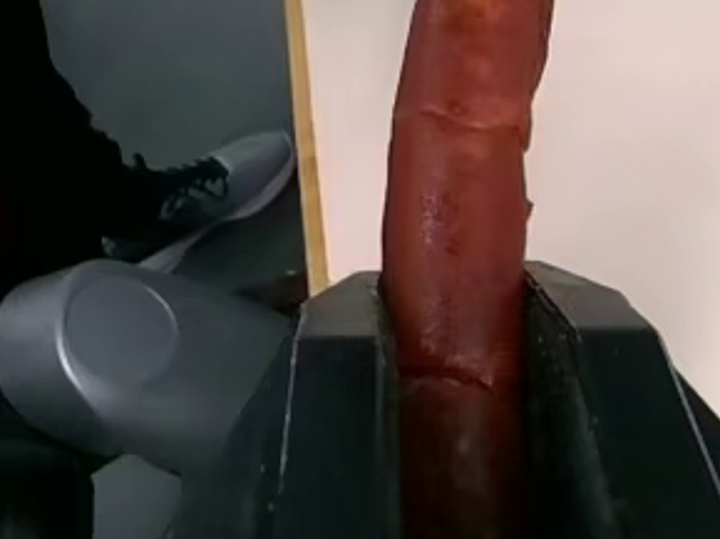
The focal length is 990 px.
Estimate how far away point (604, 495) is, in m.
0.062
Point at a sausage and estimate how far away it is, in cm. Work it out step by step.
Location: (455, 222)
Edges: (384, 282), (523, 285)
Apparent size = √((523 - 384)² + (285 - 282)²) = 139 px
Actual size ≈ 1.2 cm
Depth = focal length × actual size / apparent size = 990 × 1.2 / 139 = 8.5 cm
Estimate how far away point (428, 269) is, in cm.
8.7
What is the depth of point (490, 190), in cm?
9.1
